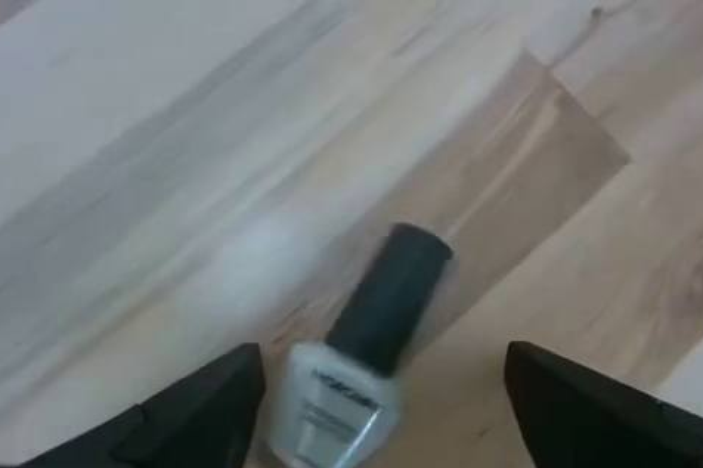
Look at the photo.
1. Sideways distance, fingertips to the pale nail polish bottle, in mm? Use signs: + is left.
13
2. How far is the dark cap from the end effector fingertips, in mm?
12
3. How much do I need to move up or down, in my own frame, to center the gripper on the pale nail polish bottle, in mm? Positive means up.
-9
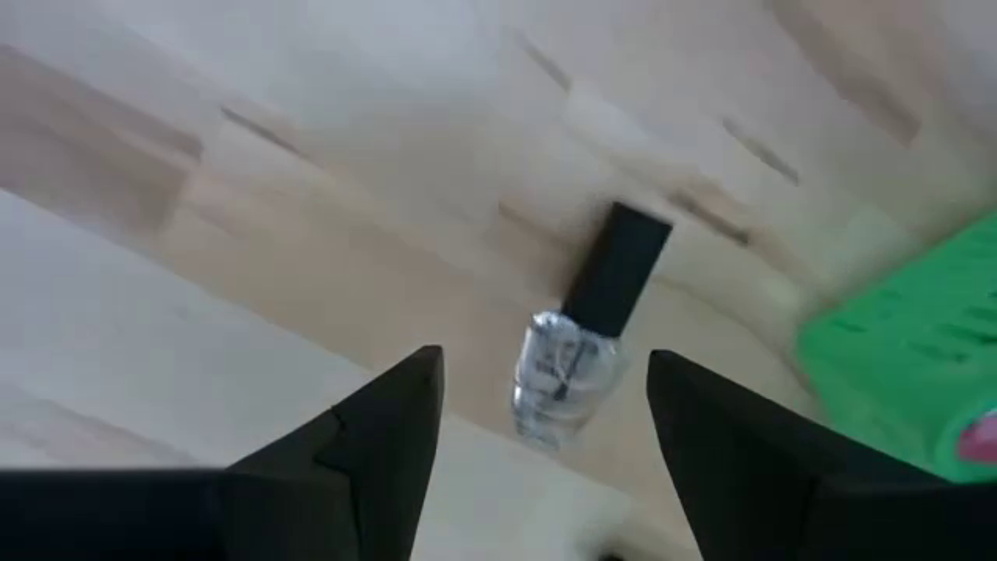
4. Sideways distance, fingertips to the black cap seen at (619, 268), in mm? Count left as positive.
-19
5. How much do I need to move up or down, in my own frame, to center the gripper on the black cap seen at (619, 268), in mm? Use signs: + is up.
16
